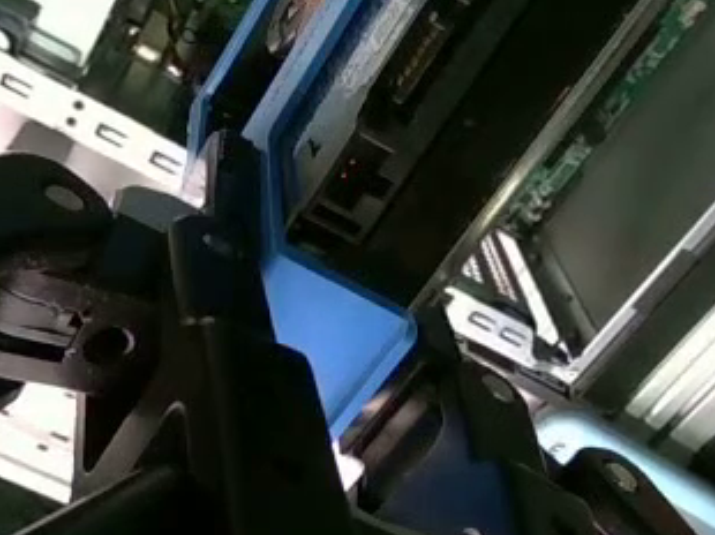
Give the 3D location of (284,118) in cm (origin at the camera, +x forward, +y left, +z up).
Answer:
(16.1, 1.3, 2.6)

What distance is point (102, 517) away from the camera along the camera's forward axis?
7.6cm

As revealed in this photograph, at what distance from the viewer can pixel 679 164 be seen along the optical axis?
432 millimetres

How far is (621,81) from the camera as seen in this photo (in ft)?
1.629

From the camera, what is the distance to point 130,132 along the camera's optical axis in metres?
0.328

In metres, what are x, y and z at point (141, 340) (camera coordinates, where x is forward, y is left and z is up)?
(0.110, 0.027, -0.009)

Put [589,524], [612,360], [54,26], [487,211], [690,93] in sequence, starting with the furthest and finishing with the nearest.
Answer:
[690,93]
[612,360]
[54,26]
[487,211]
[589,524]

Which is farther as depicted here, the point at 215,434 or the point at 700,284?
the point at 700,284

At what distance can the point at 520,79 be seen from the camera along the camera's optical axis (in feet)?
0.433

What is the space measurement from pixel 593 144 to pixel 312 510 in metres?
0.458

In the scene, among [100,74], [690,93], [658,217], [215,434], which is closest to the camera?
[215,434]

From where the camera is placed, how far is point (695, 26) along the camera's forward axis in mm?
485

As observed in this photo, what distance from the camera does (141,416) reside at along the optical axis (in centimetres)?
9.9

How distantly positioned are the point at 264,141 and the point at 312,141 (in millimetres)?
17

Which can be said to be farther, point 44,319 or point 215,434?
point 44,319

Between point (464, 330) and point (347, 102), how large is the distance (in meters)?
0.245

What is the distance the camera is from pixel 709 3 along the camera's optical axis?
481 mm

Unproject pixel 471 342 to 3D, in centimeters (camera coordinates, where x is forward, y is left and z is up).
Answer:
(39.6, -4.7, -3.2)

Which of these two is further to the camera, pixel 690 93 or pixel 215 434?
pixel 690 93

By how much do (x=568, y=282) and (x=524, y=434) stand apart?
356 millimetres

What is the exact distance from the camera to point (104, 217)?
0.108 meters

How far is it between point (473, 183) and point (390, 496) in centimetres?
4.7
